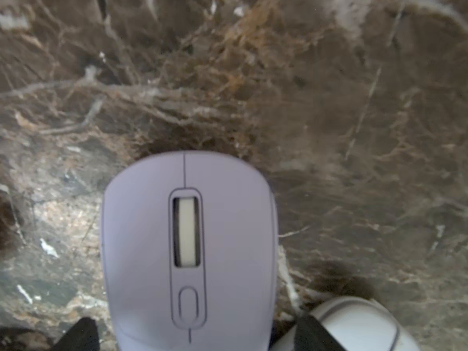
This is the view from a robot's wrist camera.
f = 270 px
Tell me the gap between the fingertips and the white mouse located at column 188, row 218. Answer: about 41 mm
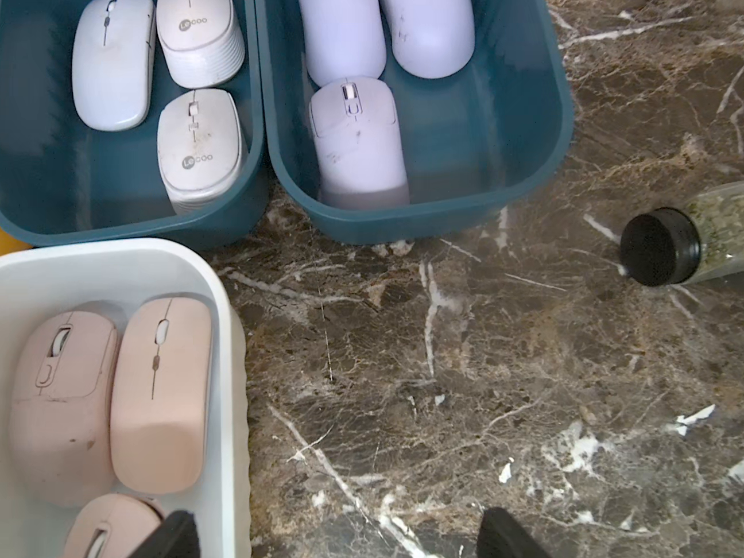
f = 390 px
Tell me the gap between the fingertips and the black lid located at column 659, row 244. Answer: about 239 mm
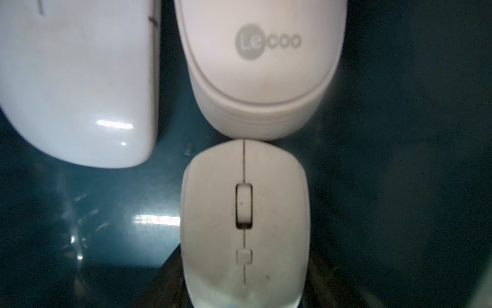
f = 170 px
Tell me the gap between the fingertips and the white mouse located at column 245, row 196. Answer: about 44 mm
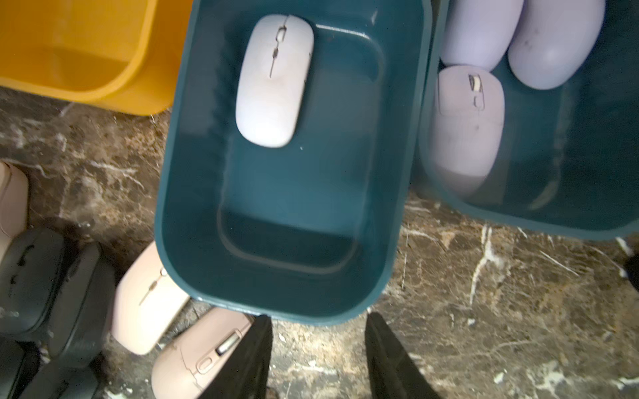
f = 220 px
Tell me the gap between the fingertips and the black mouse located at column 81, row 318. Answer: about 214 mm
